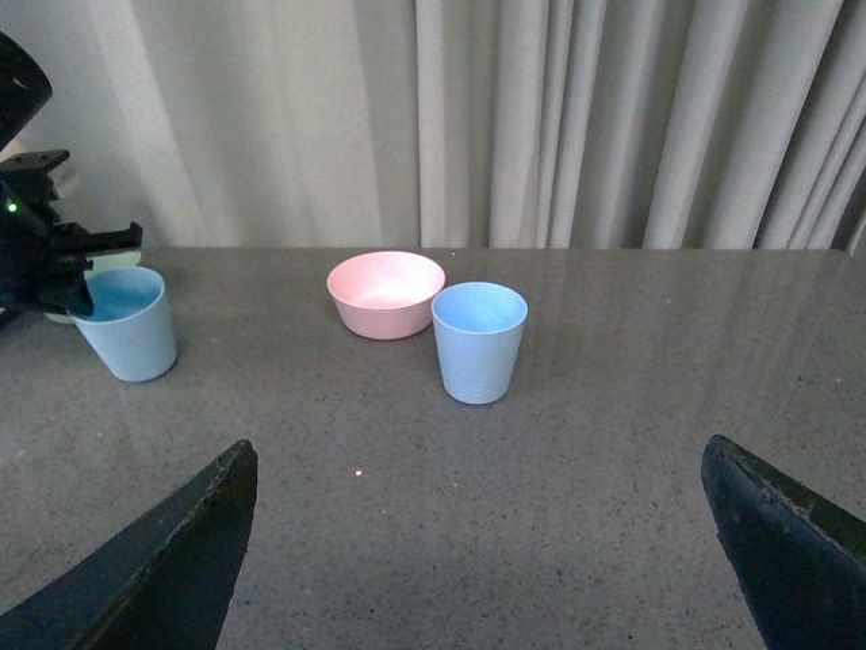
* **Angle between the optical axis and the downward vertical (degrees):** 57
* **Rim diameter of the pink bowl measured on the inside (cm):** 11.4
